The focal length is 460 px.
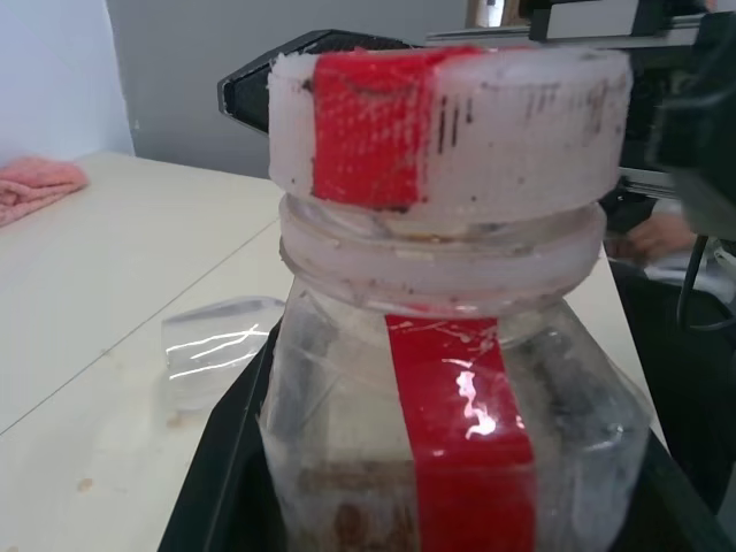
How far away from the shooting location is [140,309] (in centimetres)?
37.9

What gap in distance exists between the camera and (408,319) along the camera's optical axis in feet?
0.200

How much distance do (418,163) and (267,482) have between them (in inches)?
1.88

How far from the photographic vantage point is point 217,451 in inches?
2.43

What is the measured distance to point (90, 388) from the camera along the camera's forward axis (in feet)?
0.992

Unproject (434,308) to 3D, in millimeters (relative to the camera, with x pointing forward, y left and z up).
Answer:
(60, -9, -4)

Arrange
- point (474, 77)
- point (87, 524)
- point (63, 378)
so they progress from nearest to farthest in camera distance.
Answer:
1. point (474, 77)
2. point (87, 524)
3. point (63, 378)

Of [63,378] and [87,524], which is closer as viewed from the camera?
[87,524]

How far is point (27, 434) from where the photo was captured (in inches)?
10.56

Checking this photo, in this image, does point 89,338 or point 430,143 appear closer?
point 430,143

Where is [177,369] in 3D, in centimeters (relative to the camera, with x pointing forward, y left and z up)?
(31.7, 13.4, -6.4)

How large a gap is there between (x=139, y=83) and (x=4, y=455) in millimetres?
683

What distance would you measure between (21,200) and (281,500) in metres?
0.634

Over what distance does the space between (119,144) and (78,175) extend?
213mm

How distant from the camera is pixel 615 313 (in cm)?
47.6

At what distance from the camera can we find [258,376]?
0.232 ft

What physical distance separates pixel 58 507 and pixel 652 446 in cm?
27.7

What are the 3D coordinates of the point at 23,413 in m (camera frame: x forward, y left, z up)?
(0.281, 0.217, -0.084)

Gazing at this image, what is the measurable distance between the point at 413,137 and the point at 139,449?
10.80 inches

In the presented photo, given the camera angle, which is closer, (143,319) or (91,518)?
(91,518)

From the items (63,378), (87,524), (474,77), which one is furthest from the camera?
(63,378)

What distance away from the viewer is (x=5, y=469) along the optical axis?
9.74 inches

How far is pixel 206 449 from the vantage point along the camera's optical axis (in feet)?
0.205
